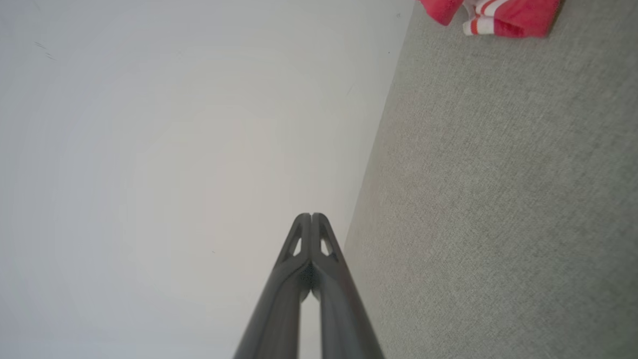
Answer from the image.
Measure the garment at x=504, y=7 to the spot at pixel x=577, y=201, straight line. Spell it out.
eleven centimetres
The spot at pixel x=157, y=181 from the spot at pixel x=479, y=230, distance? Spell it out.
fifty-five centimetres
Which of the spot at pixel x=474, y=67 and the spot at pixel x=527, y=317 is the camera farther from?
the spot at pixel x=474, y=67
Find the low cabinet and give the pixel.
not in this picture
